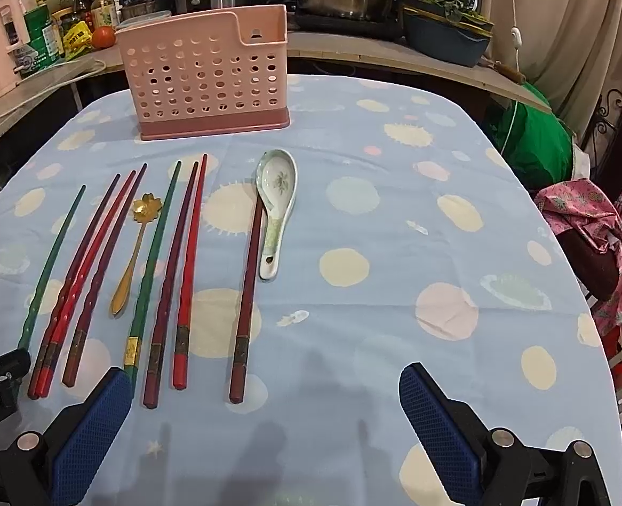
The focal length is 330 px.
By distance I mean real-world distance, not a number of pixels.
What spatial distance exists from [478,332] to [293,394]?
131mm

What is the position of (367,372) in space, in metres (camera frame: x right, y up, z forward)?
(0.034, -0.068, 0.181)

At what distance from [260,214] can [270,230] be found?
2.3cm

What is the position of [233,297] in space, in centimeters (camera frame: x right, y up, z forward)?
(-5.1, -2.9, 21.2)

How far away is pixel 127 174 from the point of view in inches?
11.98

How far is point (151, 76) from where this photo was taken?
0.30 metres

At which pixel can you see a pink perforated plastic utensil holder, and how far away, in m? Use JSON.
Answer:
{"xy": [207, 74], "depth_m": 0.308}

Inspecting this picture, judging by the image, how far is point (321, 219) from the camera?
264 millimetres

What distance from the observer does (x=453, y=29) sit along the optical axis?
563 mm

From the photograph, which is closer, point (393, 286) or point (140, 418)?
point (140, 418)

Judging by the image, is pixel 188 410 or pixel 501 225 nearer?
pixel 188 410

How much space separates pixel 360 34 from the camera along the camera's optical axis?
70.6 cm

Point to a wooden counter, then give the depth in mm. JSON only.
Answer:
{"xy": [39, 86], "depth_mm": 407}

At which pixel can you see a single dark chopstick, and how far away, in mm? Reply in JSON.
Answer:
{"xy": [248, 293], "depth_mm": 211}

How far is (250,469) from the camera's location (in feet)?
0.46

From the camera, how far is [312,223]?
26.0 centimetres

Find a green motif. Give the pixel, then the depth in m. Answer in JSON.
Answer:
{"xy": [282, 181], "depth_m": 0.274}

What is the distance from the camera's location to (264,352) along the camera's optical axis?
187 mm

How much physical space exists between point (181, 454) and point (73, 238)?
21.2cm

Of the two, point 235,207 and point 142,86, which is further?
point 142,86

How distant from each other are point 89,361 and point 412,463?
0.20 m
